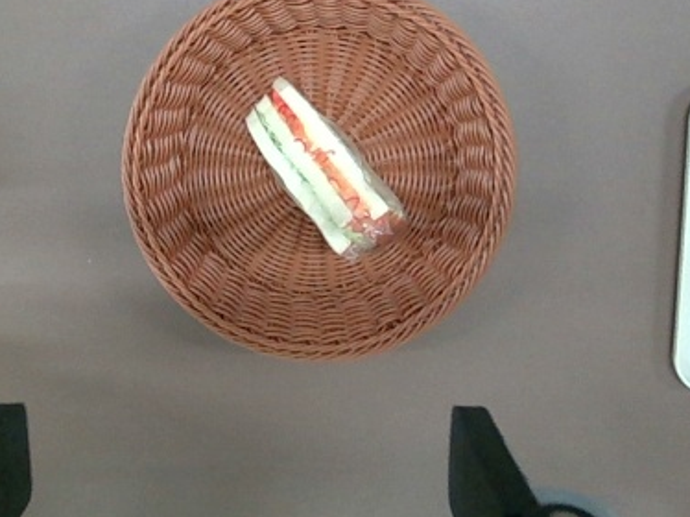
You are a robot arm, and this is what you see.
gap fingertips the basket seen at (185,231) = 42.3 cm
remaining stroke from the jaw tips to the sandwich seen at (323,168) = 33.3 cm
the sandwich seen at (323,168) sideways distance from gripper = Right: 3.1 cm
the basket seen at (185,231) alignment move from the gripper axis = Left: 7.7 cm and down: 5.3 cm
